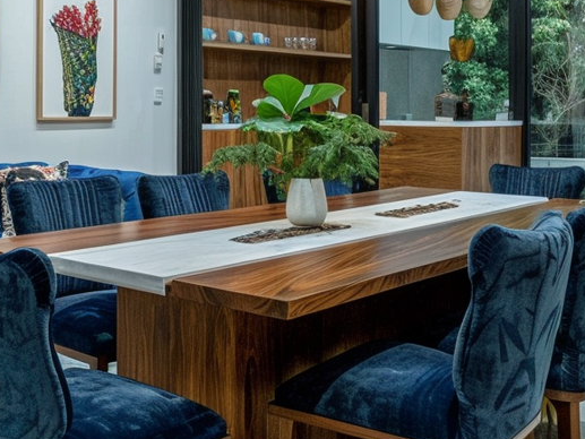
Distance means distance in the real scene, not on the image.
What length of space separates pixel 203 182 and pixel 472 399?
1.98 m

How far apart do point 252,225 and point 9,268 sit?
150 cm

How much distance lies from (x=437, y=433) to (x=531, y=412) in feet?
0.87

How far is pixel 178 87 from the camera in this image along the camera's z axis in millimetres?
6539

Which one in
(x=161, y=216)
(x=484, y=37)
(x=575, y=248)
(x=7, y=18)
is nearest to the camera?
(x=575, y=248)

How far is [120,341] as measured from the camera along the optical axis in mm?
2466

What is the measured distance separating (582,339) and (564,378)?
11 centimetres

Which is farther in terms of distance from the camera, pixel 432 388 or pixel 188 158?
pixel 188 158

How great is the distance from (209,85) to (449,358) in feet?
16.1

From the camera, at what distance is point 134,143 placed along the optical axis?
6233mm

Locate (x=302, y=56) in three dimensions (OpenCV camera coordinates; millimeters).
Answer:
(76, -1334, 7180)

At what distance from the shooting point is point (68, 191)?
10.3 ft

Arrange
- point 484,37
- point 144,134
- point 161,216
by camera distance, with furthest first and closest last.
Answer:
point 484,37 > point 144,134 > point 161,216

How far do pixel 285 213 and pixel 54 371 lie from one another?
1.74 meters

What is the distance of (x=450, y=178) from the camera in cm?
580

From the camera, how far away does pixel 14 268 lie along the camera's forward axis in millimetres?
1471

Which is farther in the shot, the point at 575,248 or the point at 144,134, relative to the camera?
the point at 144,134

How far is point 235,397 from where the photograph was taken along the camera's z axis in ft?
7.25

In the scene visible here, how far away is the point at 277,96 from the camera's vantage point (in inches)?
109

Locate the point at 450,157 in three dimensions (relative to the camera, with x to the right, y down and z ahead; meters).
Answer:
(1.02, -0.40, 5.79)

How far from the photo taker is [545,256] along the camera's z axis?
188 cm

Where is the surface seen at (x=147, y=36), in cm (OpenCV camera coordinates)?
(-105, -132, 628)

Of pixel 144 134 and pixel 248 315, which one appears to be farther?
pixel 144 134
